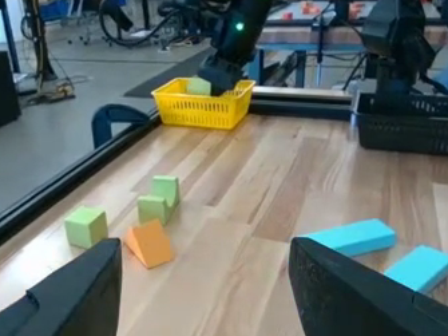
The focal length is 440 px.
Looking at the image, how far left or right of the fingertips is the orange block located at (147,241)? Left 3 centimeters.
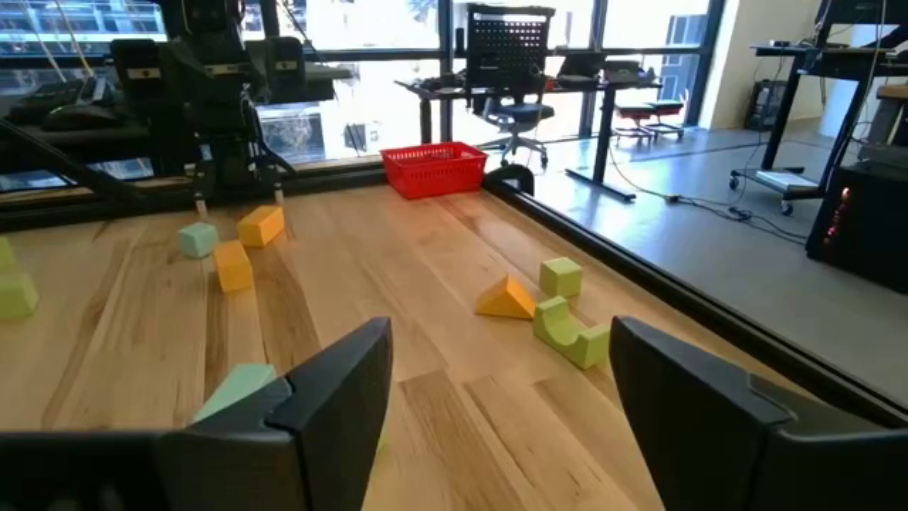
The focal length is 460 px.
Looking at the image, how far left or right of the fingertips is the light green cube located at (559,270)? Right 8 centimeters.
